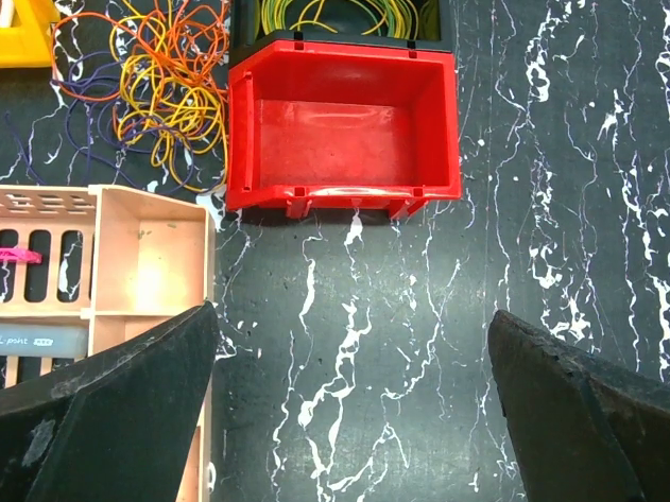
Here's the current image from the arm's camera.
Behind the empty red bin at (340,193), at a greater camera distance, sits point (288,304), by 5.9 centimeters.
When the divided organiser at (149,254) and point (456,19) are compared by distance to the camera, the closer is the divided organiser at (149,254).
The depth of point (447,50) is 36.3 centimeters.
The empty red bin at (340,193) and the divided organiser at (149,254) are 17.0 centimeters apart.
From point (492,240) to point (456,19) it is 22.9 centimeters.
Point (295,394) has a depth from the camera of 38.4 centimeters.
